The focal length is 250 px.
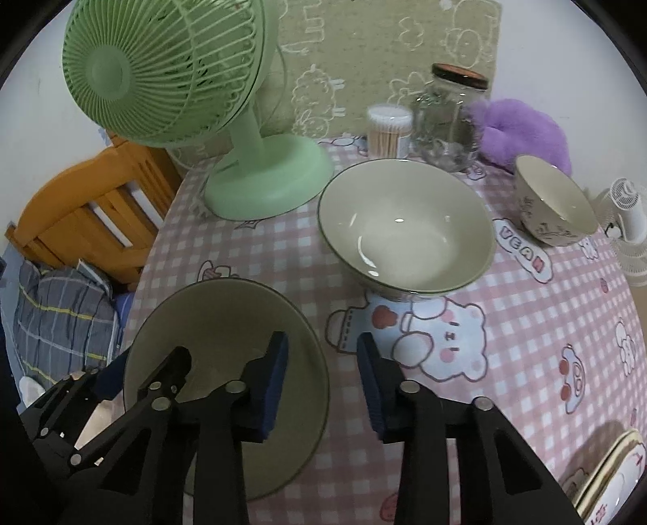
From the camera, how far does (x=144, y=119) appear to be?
0.122 meters

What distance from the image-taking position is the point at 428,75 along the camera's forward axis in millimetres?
248

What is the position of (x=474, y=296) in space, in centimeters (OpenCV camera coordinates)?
(13.6, 1.7, 19.1)

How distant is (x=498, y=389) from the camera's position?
147 millimetres

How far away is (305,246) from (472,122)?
10.16 inches

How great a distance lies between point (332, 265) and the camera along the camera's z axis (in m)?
0.222

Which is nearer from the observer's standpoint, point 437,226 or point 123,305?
point 437,226

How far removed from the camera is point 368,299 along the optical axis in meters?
0.202

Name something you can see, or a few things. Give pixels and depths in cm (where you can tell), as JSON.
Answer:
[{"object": "glass jar", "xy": [449, 117]}, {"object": "pale green bowl", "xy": [227, 319], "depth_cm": 14.6}, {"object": "larger cream bowl", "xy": [404, 226], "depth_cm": 20.6}, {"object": "cotton swab box", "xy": [388, 129], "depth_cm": 24.4}, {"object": "small floral bowl", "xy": [554, 202]}, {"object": "purple plush", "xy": [522, 129]}]

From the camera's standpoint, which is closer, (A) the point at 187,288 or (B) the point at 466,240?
(A) the point at 187,288

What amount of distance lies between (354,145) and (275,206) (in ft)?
0.539

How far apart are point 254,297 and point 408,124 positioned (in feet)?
0.841

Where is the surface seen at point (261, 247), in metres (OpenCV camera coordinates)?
(-0.060, -0.029, 0.242)

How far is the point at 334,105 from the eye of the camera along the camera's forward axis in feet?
1.005

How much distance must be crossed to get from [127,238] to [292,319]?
612mm

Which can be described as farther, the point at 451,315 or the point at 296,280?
the point at 296,280

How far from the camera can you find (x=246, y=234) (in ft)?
0.831

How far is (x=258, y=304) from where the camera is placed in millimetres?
137
